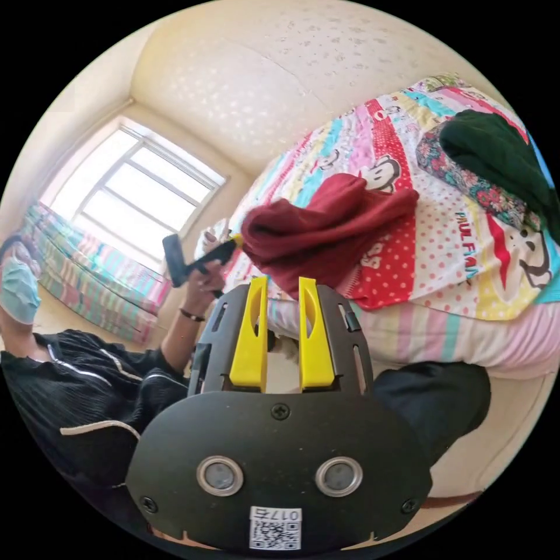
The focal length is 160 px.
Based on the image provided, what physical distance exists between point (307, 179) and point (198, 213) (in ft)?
4.997

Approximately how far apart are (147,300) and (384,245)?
5.553 ft

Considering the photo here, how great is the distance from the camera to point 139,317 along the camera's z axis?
42.74 inches

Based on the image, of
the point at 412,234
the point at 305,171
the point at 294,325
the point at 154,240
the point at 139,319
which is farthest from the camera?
the point at 154,240

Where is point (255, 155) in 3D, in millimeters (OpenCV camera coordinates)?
(-316, -1660, 1678)

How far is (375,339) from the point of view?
0.754 feet

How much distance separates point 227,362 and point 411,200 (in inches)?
14.83

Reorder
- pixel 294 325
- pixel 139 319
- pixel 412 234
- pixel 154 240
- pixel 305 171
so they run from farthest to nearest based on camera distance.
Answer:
pixel 154 240 > pixel 139 319 > pixel 305 171 > pixel 294 325 > pixel 412 234

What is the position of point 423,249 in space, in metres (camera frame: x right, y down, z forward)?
(0.226, -0.057, 0.194)

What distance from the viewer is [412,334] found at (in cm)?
18.5

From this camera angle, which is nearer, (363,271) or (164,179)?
(363,271)

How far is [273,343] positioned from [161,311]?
126.2 cm

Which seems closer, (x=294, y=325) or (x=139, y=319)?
(x=294, y=325)

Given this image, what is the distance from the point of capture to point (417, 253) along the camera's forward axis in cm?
20.0

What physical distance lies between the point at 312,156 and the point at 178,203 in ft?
5.659

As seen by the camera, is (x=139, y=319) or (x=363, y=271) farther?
(x=139, y=319)

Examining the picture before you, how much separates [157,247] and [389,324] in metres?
2.142

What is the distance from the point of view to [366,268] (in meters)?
0.263

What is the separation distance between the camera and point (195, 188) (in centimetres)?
178.9

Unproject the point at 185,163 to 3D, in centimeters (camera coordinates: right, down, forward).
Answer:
(-125.9, -163.4, 158.7)

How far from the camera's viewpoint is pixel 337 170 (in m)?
0.545

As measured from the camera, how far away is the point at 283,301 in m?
0.389

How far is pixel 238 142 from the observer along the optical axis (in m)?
1.520
